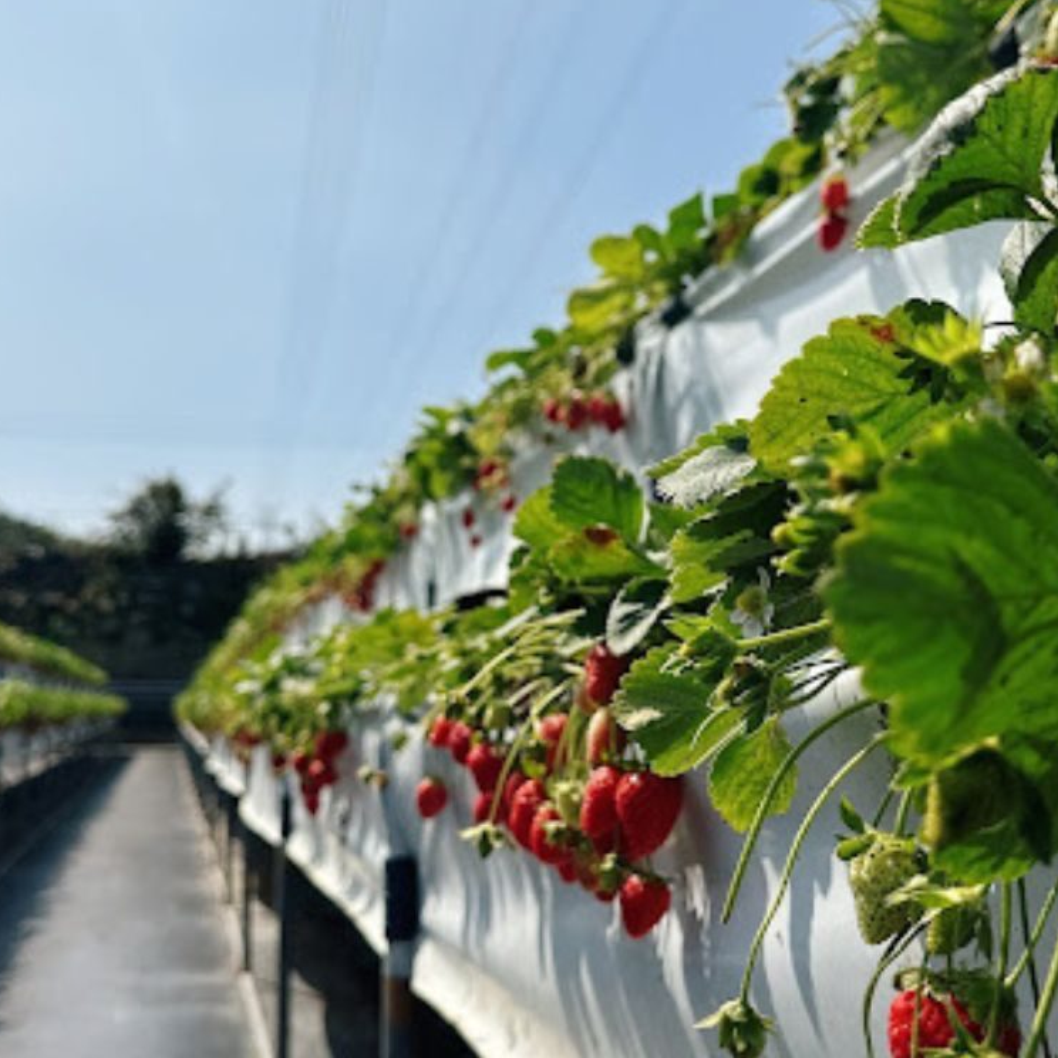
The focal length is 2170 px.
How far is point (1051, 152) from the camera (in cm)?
60.7
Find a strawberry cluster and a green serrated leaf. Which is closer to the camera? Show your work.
Strawberry cluster: at (569, 794), depth ≈ 103.3 cm
Green serrated leaf: at (983, 606), depth ≈ 45.6 cm
Depths: 45.6 < 103.3
Closer: green serrated leaf
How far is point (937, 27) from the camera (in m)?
1.14
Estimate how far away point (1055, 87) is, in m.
0.59
